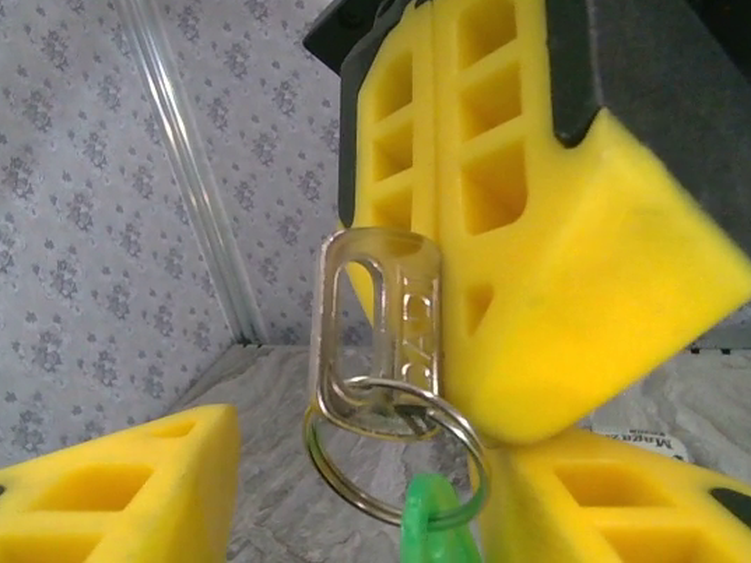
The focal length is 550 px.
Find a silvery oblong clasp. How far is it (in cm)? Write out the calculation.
Location: (402, 261)
Edge pixels: (375, 228), (375, 436)
Span in pixels = 436 − 228 = 208 px
Actual span ≈ 2.4 cm
Distance = focal length × actual span / span in pixels = 550 × 2.4 / 208 = 6.3 cm
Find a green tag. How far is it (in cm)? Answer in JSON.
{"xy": [430, 493], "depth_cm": 7.6}
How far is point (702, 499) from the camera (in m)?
0.06
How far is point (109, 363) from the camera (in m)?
0.71
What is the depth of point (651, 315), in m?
0.06
